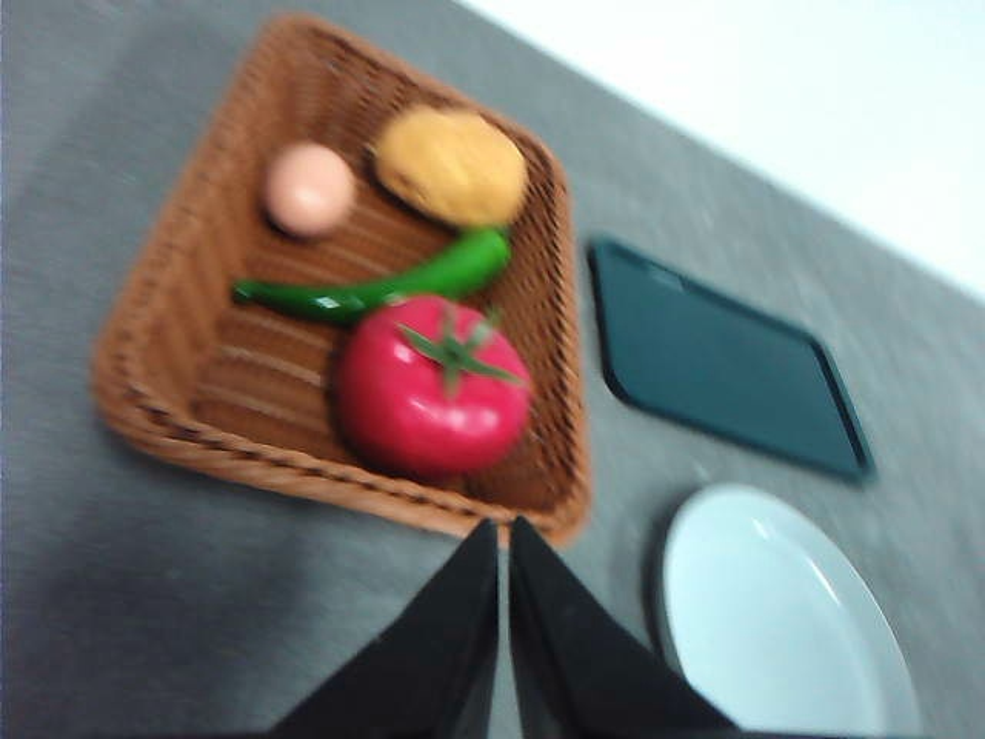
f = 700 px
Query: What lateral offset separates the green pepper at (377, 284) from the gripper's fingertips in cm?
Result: 6.4 to the left
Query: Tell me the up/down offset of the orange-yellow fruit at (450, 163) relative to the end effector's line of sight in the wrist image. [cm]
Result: 4.3 up
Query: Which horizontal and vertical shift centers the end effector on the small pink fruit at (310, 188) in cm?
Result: 9.6 to the left, then 3.4 up
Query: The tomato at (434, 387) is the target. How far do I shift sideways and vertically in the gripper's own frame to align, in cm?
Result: 2.8 to the left, then 3.1 down
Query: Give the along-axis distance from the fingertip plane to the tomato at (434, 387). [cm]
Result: 14.9
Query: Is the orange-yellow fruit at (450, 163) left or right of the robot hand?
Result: left
